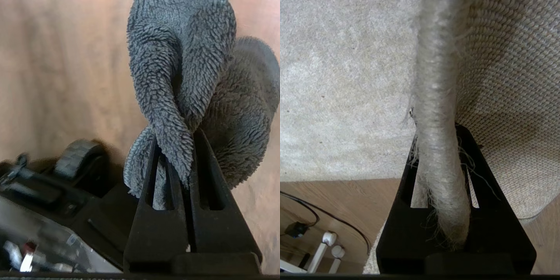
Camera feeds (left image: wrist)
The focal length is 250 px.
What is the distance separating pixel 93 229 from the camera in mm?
430

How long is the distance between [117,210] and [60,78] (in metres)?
0.320

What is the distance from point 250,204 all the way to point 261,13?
375 millimetres

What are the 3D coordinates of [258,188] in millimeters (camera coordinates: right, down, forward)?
(247, 100, 501)

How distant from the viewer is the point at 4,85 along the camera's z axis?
67.3cm

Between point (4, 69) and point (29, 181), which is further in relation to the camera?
point (4, 69)

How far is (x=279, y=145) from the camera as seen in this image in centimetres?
44.0

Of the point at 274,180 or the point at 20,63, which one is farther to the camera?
the point at 20,63

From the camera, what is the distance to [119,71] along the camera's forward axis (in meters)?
0.506

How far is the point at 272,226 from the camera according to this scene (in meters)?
0.534

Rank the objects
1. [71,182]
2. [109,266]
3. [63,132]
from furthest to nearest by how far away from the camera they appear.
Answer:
[63,132], [71,182], [109,266]

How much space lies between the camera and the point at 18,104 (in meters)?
0.685

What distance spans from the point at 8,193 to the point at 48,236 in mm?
106

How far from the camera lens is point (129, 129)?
1.862 feet

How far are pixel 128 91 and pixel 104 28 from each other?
124mm

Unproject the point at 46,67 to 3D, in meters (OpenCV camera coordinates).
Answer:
(-0.207, -0.163, 0.581)

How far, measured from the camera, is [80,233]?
41.6cm

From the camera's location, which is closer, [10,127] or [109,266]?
[109,266]

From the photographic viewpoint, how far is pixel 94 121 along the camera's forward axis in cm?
60.1

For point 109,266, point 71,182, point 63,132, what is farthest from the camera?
point 63,132

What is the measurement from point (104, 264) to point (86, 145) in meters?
0.257

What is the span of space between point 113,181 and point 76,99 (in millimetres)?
228

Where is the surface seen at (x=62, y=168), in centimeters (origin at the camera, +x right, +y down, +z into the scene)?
(-16.2, 6.1, 54.4)
